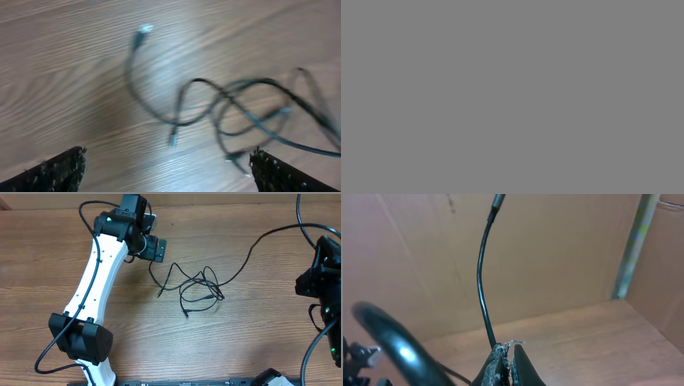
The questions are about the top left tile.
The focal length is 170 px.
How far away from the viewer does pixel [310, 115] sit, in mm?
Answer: 341
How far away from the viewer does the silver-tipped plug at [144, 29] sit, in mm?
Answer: 283
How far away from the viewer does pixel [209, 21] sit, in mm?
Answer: 296
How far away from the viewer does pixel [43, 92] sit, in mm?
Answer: 272
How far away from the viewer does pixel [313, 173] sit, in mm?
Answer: 356
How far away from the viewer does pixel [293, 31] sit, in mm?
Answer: 318
